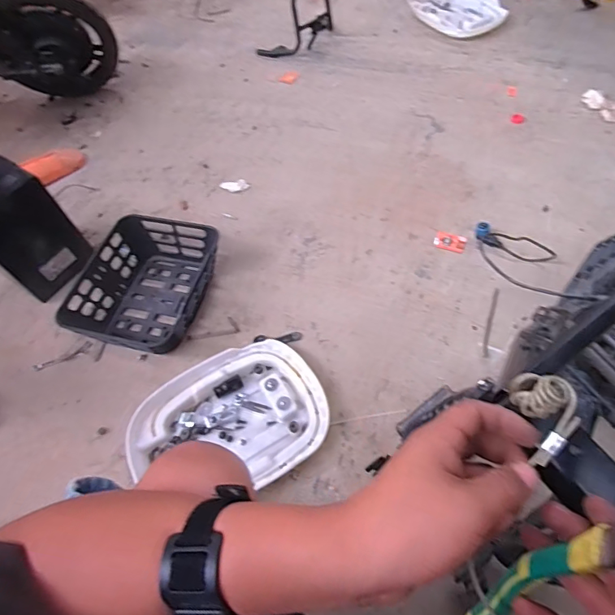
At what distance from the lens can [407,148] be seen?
51.69 inches

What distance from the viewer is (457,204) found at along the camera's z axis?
1.17 meters

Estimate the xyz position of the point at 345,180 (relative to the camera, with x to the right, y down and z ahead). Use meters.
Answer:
(0.109, -0.363, 1.233)

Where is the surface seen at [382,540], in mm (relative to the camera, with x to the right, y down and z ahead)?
(38, 117, 218)

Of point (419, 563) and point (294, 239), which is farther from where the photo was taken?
point (294, 239)

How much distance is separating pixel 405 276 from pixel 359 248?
0.14 m

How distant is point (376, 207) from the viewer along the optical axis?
1.18m

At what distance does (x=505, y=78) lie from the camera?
150.7 cm

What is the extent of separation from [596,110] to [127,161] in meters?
1.46

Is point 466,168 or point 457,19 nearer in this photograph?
point 466,168

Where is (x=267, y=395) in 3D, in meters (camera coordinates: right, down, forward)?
(-0.079, 0.173, 0.849)

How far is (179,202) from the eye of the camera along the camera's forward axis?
1237 millimetres

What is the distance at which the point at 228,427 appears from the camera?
83.2 centimetres

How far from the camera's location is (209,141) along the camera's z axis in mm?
1393

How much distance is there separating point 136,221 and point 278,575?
974 mm

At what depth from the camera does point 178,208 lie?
1221mm

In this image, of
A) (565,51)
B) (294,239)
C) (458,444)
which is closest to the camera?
(458,444)

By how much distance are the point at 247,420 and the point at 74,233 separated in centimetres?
63.2

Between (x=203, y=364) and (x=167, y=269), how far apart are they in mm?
321

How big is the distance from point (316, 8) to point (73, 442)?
6.208ft

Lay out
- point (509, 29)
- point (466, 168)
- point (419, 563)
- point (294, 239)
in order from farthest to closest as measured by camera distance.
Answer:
point (509, 29) → point (466, 168) → point (294, 239) → point (419, 563)

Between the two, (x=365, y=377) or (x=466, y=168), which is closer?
(x=365, y=377)

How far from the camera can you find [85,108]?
5.151 ft
